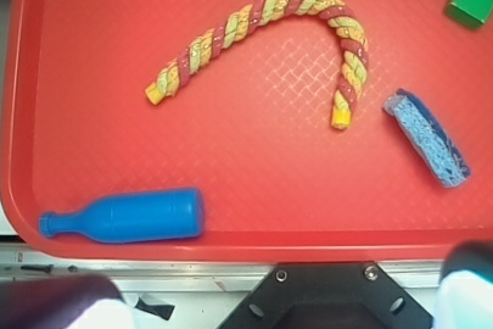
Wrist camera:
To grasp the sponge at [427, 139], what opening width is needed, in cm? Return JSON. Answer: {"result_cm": 2}
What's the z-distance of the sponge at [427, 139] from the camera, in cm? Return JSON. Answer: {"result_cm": 27}
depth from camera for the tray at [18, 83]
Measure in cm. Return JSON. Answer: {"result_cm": 29}
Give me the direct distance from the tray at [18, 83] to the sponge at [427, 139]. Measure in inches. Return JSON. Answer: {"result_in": 12}
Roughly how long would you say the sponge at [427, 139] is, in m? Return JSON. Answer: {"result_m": 0.07}
